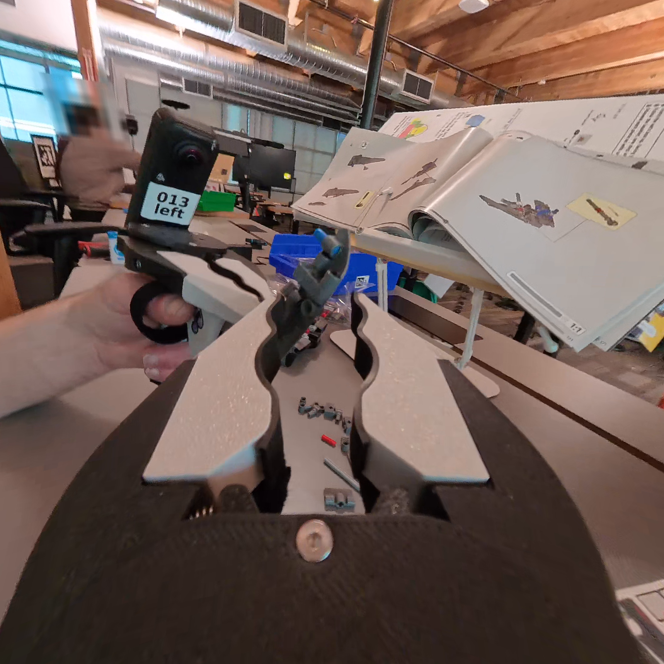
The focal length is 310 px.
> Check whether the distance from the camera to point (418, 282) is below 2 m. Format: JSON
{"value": false}
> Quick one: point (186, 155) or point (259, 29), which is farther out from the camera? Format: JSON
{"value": "point (259, 29)"}
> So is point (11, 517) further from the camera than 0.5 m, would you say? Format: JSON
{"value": false}
